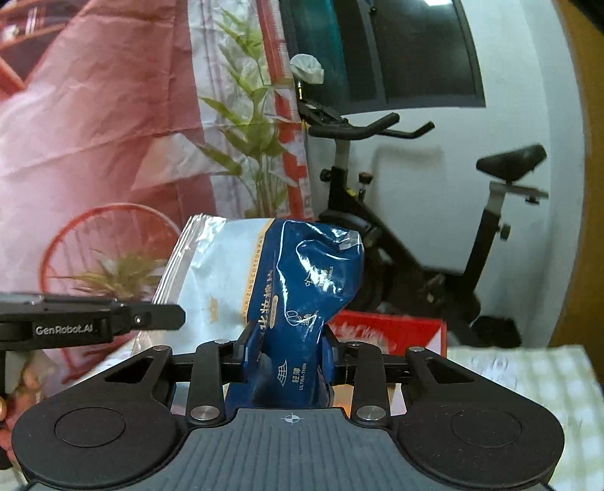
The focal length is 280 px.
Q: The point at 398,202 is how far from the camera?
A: Roughly 1178 millimeters from the viewpoint.
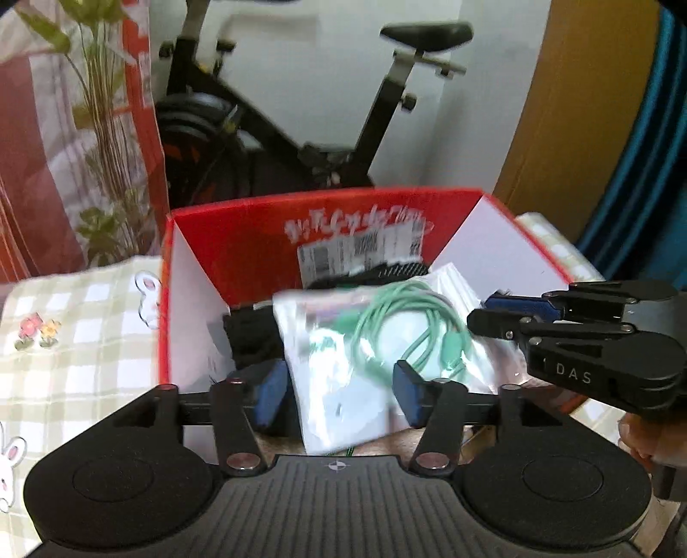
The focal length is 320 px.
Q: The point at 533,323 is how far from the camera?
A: Roughly 160 millimeters from the viewpoint.
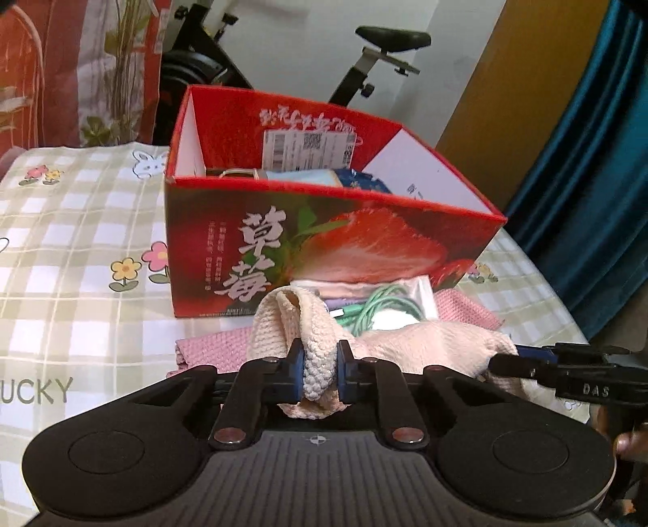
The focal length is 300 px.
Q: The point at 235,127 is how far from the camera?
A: Roughly 334 millimeters from the viewpoint.
